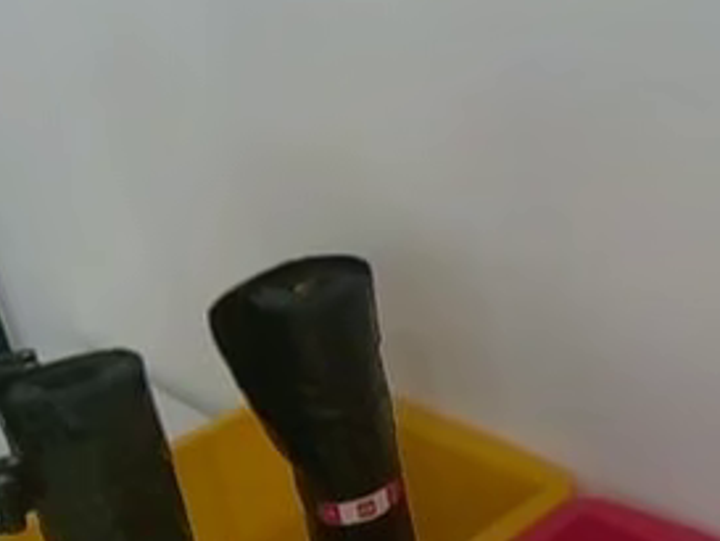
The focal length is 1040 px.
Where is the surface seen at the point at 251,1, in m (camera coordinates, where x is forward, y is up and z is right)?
(0.477, 0.115, -0.046)

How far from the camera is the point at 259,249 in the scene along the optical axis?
21.34 inches

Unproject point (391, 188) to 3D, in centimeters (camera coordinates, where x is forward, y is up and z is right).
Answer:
(44.4, 3.3, 1.4)

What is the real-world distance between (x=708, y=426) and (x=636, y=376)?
3.2 cm

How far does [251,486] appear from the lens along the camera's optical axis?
1.639 feet

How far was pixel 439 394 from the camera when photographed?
0.464m

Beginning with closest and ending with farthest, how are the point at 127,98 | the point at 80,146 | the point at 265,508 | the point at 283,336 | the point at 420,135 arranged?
the point at 283,336, the point at 420,135, the point at 265,508, the point at 127,98, the point at 80,146

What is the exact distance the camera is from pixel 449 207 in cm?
41.8

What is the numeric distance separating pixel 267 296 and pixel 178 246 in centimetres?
24.6

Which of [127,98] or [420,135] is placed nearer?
[420,135]

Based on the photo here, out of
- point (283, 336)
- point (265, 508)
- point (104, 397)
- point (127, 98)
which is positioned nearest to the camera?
point (104, 397)

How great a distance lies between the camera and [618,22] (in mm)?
326

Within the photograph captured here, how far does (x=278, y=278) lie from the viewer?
0.391m

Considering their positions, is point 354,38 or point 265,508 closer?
point 354,38

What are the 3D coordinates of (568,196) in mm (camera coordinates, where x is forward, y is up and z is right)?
(366, 25, 73)

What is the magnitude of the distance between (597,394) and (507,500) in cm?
6.4

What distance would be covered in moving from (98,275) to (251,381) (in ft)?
1.212

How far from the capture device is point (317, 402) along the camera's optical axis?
0.375m

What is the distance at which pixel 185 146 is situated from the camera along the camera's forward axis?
56.6 centimetres

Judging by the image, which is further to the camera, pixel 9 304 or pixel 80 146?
pixel 9 304

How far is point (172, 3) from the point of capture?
527 millimetres

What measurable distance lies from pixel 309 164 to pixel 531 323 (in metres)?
0.138

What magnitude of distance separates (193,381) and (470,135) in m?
0.325
